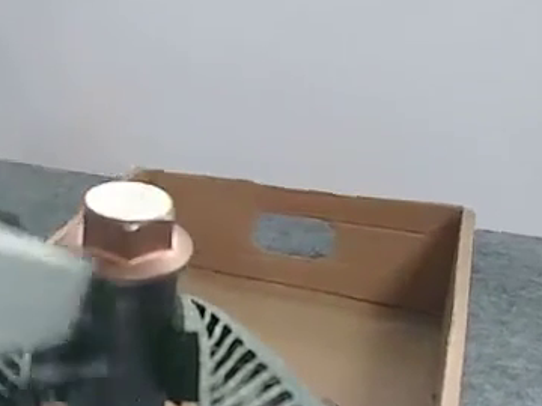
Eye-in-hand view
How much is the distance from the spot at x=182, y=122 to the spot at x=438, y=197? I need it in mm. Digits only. 196
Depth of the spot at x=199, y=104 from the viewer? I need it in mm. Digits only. 510
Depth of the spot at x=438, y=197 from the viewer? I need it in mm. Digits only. 492
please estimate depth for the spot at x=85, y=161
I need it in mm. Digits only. 560
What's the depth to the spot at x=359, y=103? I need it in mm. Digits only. 478
